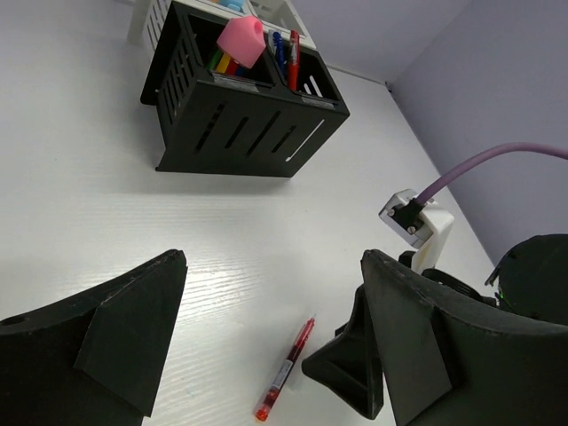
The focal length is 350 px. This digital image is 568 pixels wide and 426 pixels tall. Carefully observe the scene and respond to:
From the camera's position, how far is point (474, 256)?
65.3 cm

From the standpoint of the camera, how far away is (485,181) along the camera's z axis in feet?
2.43

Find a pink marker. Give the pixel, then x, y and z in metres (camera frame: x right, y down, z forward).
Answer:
(241, 41), at (-0.042, -0.166, 0.324)

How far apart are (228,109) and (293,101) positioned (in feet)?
0.22

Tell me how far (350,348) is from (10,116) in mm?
361

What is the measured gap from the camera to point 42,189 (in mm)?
297

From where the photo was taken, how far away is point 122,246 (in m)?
0.31

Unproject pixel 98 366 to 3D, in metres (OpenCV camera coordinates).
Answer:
(-0.045, 0.035, 0.082)

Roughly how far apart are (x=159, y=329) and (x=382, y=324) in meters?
0.08

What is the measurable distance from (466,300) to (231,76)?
28.1 centimetres

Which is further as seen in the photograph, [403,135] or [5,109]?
[403,135]

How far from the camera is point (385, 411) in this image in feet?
1.22

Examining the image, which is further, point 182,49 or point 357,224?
point 357,224

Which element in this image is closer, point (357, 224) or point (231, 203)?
point (231, 203)

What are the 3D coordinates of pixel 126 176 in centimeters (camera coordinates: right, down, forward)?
(-16.1, -4.2, 34.8)

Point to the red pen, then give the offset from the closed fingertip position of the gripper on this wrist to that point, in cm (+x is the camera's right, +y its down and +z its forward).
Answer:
(285,371), offset (0.5, 12.9, 17.9)

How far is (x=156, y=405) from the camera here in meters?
0.26

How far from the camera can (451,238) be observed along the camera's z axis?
0.64 meters

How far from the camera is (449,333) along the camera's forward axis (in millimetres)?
71
